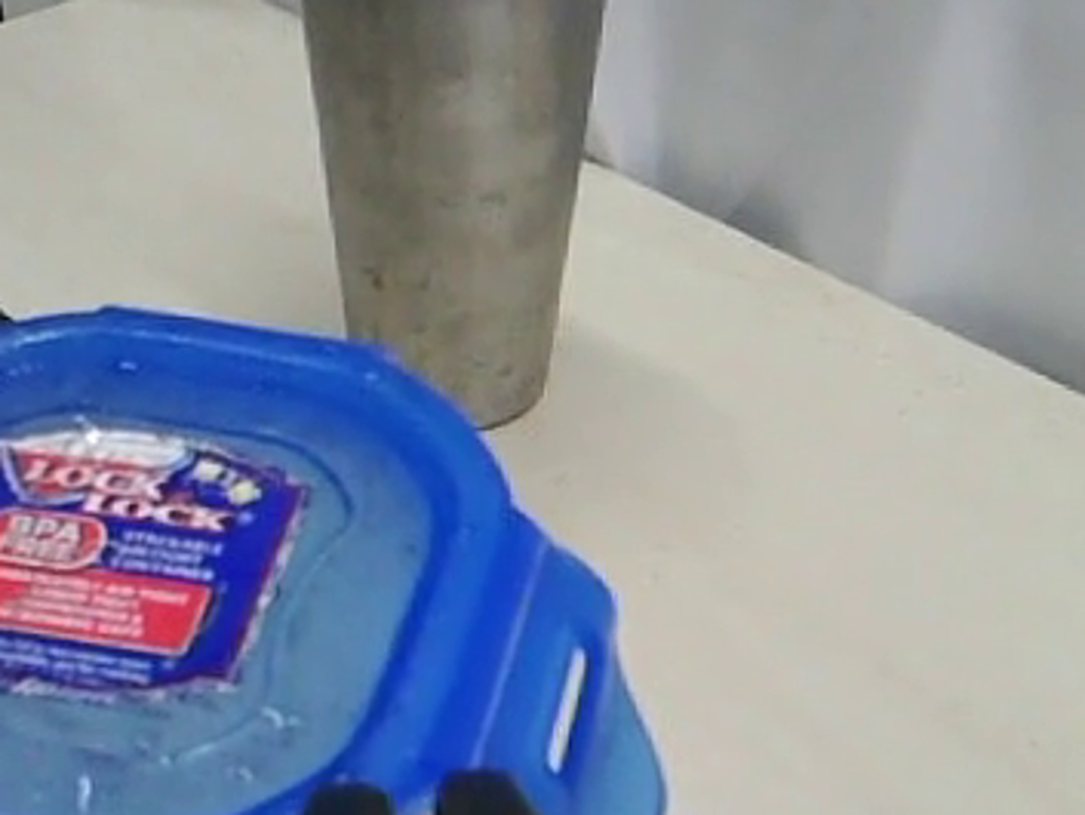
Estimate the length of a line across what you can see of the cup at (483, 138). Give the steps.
True size ≈ 7.8 cm
Endpoints: (314, 110), (586, 156)
Apparent size = √((586 - 314)² + (156 - 110)²) = 276 px
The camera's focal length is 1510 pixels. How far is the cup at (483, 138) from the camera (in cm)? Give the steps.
Depth = focal length × true size / apparent size = 1510 × 7.8 / 276 = 42.7 cm
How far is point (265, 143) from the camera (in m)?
0.63
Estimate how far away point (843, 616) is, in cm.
41.0
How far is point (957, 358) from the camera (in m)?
0.50
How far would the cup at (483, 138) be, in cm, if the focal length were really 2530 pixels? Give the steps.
Depth = focal length × true size / apparent size = 2530 × 7.8 / 276 = 71.5 cm
